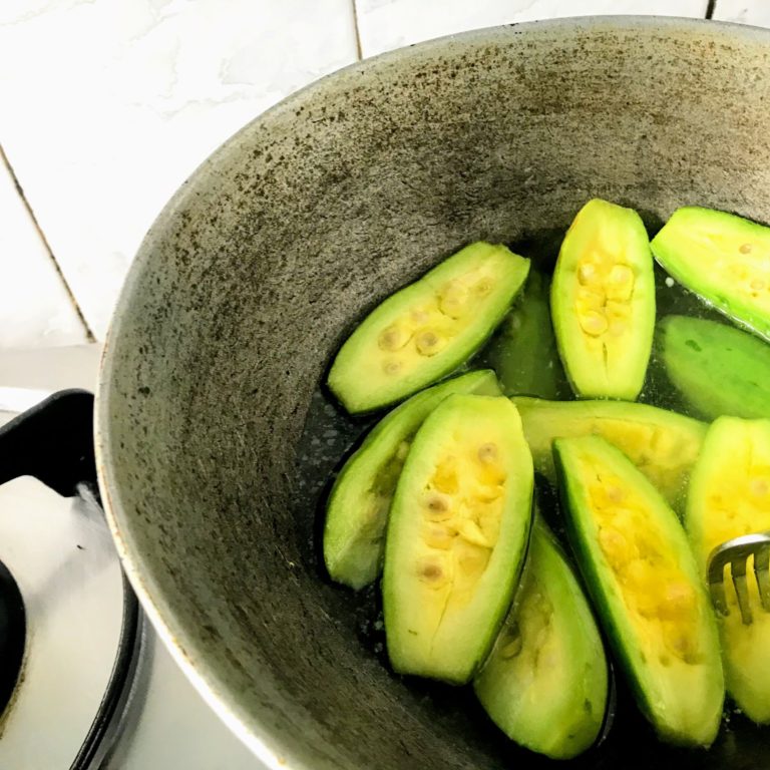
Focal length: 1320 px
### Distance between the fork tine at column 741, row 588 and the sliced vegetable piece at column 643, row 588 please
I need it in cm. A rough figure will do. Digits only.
3

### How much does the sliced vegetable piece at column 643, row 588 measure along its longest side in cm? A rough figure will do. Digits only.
11

